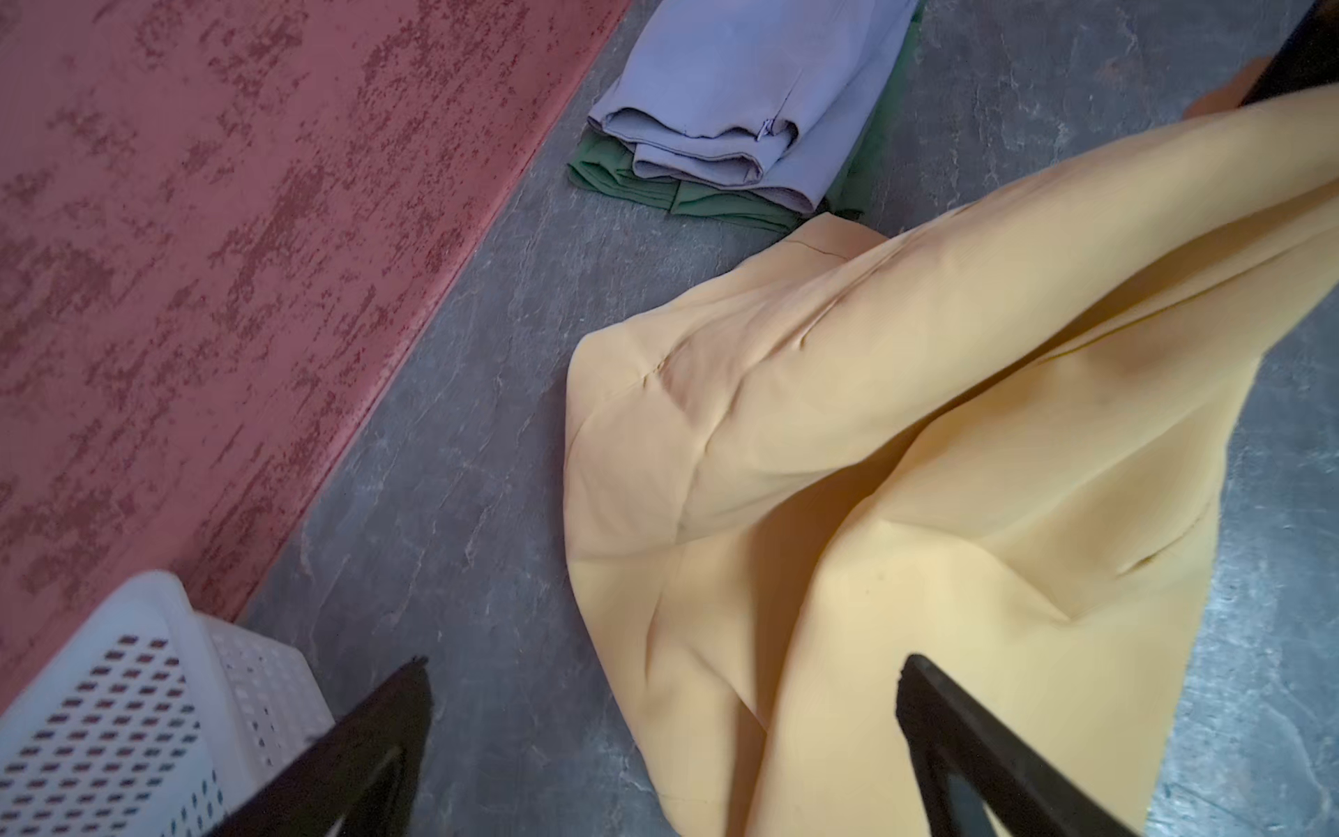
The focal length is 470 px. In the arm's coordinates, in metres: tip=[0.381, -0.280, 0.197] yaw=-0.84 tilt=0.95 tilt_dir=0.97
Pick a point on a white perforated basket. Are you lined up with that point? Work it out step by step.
White perforated basket: pixel (174, 707)
Spot straight below the gripper: (764, 664)
Gap right in the picture ≈ -0.385 m
Gap up in the picture ≈ -0.026 m
Picture right, in the arm's axes = (cos(yaw), sin(yaw)) = (cos(-0.84), sin(-0.84)) = (0.667, -0.745)
Picture up, in the arm's axes = (-sin(yaw), cos(yaw)) = (0.745, 0.667)
Move = gap right * picture right + gap up * picture up = -0.385 * (0.667, -0.745) + (-0.026) * (0.745, 0.667) = (-0.276, 0.269) m
Target = tip + move = (0.381, -0.280) + (-0.276, 0.269) = (0.105, -0.011) m
Length of the move = sqrt((-0.276)^2 + 0.269^2) = 0.385 m
Lined up (within 0.02 m)? 0.385 >= 0.02, so no
